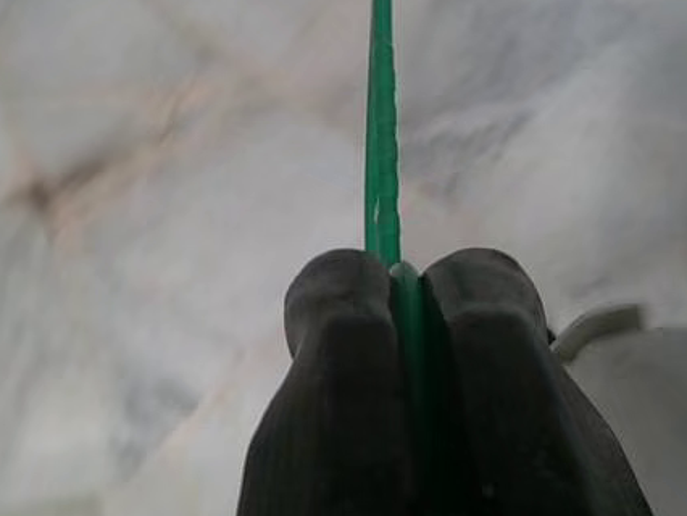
**How far away from the viewer does point (70, 155) sit? I need it in millimeters. Answer in a sentence.**
Judging by eye, point (70, 155) is 646 millimeters from the camera.

**At what distance from the camera does point (457, 239) appear? I need it in millimeters. Answer in a sentence.**
The depth at point (457, 239) is 609 millimeters.

**Depth reading at point (550, 226)? I need it in millimeters. Answer in a sentence.**
In camera coordinates, point (550, 226) has a depth of 597 millimeters.

**Please determine how far apart point (124, 137) and point (681, 152) are. I need it in millimeters. Answer in a sentence.**
Point (124, 137) and point (681, 152) sit about 521 millimeters from each other.

**Guess how far point (62, 291) is from the lens. I need it in millimeters. Answer in a sentence.**
The camera is separated from point (62, 291) by 663 millimeters.

